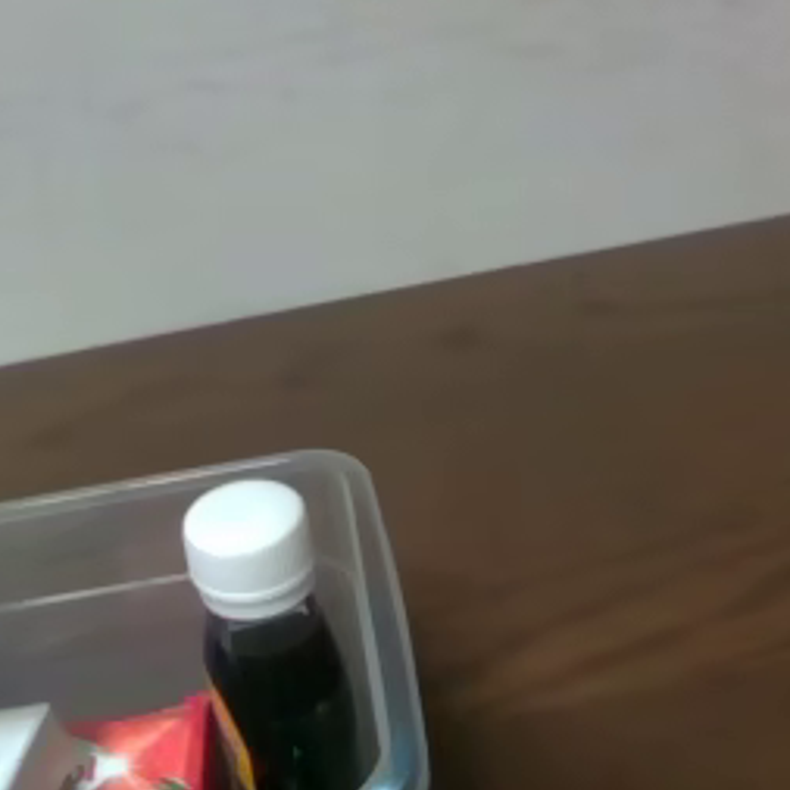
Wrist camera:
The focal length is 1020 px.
Prompt: The bottle cap located at [248, 548] stays put; if you carried the container located at [14, 604] there, would you move it right or left across the image?
Response: right

Prompt: Would the robot find the bottle cap located at [248, 548] narrow enough for its fingers, which open to 0.5 inches? True or false?
Response: false

